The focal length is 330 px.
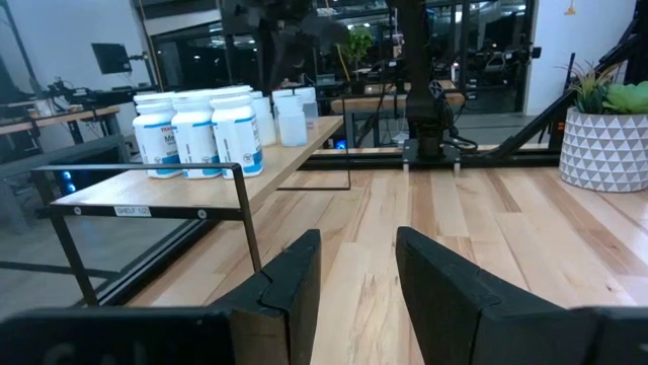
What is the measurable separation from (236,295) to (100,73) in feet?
15.598

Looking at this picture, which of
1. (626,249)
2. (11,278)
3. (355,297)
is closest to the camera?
(355,297)

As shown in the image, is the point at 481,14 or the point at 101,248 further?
the point at 481,14

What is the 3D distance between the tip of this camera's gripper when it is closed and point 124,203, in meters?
0.242

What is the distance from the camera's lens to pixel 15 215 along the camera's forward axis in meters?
2.711

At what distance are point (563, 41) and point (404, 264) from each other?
4977mm

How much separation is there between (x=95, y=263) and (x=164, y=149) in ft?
7.680

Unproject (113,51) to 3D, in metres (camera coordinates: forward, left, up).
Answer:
(3.708, 2.438, 1.542)

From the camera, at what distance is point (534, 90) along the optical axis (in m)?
4.225

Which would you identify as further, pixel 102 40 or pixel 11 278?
pixel 102 40

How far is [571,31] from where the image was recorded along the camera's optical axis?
149.23 inches

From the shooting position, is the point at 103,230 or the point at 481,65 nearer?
the point at 481,65

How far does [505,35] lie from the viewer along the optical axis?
158.00 inches

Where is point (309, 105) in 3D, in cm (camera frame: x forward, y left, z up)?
(49.9, 2.7, 12.2)

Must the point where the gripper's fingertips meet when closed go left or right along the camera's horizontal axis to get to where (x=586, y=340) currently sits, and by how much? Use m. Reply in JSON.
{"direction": "right", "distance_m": 0.019}

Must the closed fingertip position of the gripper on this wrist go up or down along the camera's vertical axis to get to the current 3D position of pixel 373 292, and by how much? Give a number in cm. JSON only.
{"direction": "down", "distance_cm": 9.8}

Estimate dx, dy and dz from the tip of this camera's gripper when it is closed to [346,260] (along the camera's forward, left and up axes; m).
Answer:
(0.318, -0.015, -0.077)

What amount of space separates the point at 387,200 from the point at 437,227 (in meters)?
0.129

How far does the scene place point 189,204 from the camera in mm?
259

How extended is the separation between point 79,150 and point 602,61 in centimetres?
392.3

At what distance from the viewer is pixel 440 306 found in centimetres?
7.2

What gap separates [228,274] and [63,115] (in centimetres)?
372.7

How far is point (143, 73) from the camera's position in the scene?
3936 mm

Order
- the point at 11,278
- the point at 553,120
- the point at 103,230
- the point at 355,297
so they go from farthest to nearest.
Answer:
the point at 103,230, the point at 11,278, the point at 553,120, the point at 355,297

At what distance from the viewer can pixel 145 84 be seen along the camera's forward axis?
3.967 m

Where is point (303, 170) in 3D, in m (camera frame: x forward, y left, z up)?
(0.795, 0.058, 0.037)

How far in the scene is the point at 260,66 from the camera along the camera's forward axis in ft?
1.420
